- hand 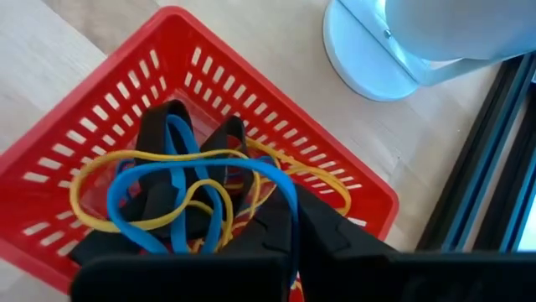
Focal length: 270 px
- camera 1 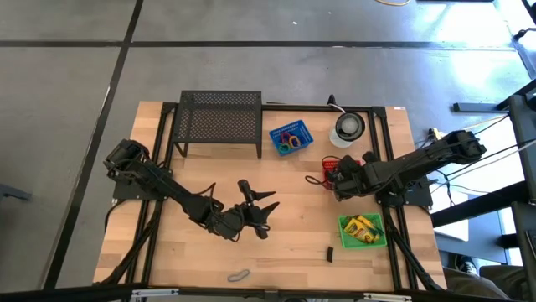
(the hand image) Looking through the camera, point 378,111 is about 22.5 cm away.
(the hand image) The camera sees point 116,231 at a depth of 10.1 cm.
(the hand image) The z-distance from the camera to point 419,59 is 22.5 cm.
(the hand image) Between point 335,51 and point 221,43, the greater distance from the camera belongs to point 335,51.
